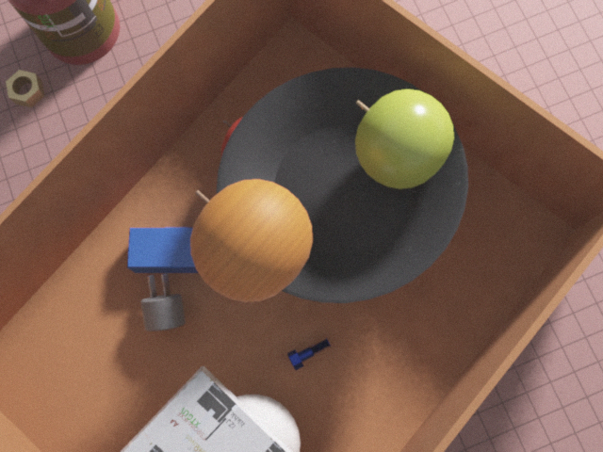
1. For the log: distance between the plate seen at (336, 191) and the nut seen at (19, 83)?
About 297 mm apart.
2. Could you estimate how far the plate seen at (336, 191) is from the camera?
493 mm, roughly.
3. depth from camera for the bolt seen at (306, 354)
Roughly 524 mm from the viewpoint.
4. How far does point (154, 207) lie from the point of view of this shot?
It's roughly 565 mm from the lens.
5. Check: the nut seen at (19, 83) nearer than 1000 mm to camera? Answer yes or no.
yes
